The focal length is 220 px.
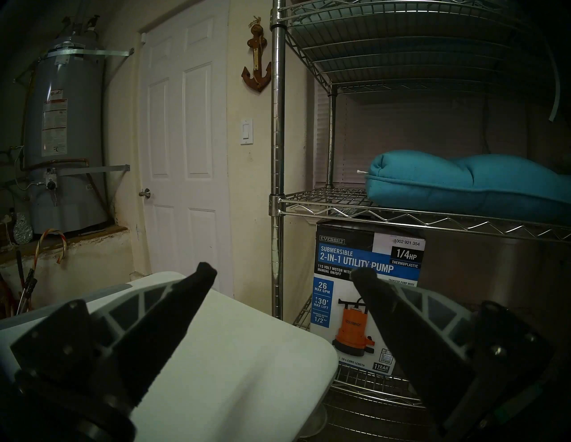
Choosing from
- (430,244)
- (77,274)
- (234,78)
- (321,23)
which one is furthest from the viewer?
(77,274)

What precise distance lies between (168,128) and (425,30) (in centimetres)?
134.4

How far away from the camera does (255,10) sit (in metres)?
0.846

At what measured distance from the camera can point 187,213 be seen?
130.4 centimetres

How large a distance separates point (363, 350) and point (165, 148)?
56.57 inches

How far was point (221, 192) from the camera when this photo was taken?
45.22 inches

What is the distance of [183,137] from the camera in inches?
47.45

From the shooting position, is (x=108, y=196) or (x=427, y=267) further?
(x=108, y=196)

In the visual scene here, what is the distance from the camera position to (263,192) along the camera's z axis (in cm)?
101.2

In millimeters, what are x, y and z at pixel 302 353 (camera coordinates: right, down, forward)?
(27, 191, 294)

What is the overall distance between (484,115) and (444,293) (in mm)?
676

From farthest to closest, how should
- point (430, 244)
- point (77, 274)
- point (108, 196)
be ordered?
point (108, 196) > point (77, 274) > point (430, 244)

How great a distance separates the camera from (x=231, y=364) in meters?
0.267

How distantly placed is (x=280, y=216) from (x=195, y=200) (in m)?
0.983

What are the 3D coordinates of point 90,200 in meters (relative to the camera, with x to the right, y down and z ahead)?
(-1.364, -0.134, 1.335)

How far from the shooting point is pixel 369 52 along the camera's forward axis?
0.473 metres

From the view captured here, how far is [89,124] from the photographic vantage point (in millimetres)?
1295

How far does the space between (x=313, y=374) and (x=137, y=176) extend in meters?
1.664

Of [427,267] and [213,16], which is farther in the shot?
[213,16]

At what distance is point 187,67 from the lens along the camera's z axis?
3.629ft

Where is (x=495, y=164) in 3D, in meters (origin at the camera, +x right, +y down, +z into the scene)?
(0.307, -0.080, 0.261)

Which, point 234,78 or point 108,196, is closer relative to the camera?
point 234,78

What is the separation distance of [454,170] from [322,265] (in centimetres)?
28.5
